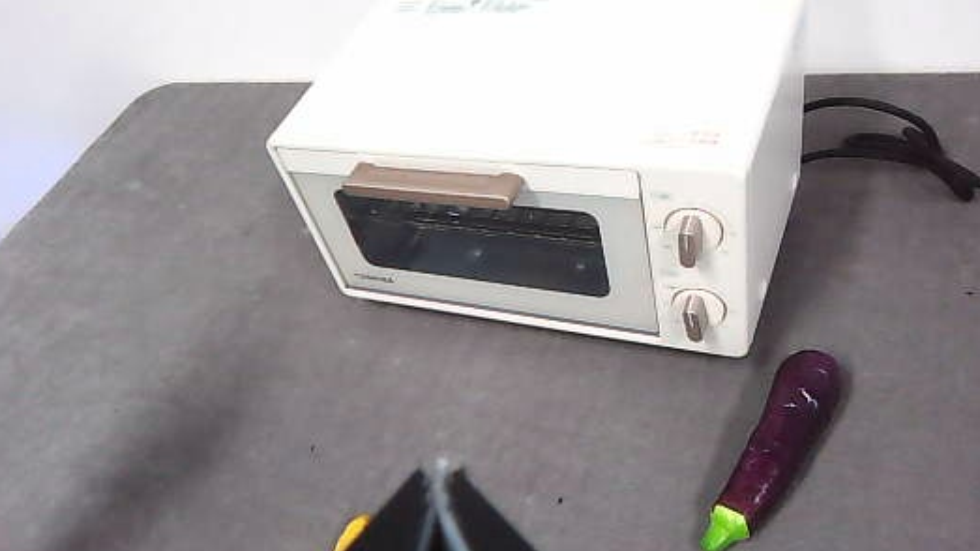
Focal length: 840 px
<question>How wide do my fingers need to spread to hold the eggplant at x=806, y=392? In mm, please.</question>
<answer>About 36 millimeters across.</answer>
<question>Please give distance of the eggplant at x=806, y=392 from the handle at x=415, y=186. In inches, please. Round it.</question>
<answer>roughly 12 inches</answer>
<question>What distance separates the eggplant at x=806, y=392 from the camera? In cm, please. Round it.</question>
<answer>Roughly 57 centimeters from the viewpoint.</answer>
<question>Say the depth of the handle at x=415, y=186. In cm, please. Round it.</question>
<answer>The handle at x=415, y=186 sits about 59 centimeters away.</answer>
